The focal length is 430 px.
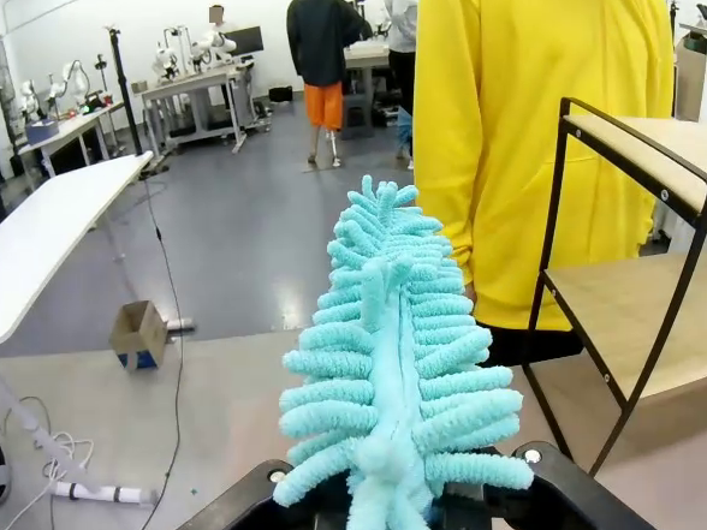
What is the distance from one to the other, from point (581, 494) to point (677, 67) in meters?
2.36

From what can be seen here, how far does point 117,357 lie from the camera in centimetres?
190.4

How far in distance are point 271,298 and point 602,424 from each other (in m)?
1.87

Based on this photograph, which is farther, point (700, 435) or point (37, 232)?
point (37, 232)

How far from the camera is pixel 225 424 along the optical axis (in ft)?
5.06

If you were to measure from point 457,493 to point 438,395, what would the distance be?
0.078 feet

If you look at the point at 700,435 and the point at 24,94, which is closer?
the point at 700,435

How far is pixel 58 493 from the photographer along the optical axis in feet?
4.10

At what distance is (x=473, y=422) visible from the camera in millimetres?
85

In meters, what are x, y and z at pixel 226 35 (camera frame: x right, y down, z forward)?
(-1.398, -2.518, 4.166)

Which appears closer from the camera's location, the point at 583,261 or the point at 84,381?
the point at 583,261

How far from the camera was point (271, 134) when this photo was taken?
4.57 m

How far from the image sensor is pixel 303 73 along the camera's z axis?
10.526ft

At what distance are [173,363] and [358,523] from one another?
198.7 centimetres

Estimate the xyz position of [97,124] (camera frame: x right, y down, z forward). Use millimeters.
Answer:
(-2279, -1281, 3280)

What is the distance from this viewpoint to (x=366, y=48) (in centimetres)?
369.3

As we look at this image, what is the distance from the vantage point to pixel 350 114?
4.28m
